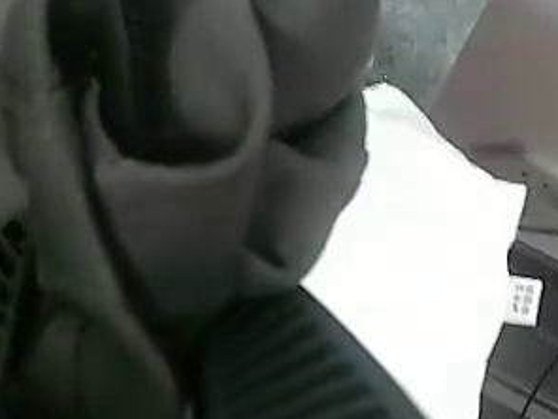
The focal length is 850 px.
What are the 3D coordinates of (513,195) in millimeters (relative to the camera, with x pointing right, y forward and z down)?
(80, 311, -6)

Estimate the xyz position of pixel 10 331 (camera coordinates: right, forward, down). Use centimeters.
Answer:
(-3.3, 10.4, 1.5)

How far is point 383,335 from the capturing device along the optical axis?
0.292m

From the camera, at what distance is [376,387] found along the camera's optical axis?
0.098 metres

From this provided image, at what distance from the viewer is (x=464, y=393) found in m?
0.303

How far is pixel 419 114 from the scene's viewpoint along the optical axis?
309 mm

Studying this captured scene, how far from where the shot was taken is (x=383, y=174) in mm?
297

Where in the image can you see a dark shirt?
(176, 102)

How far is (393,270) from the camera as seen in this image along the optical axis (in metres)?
0.296

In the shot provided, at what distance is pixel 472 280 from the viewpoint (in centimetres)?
30.5

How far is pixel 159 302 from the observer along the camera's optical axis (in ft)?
0.376
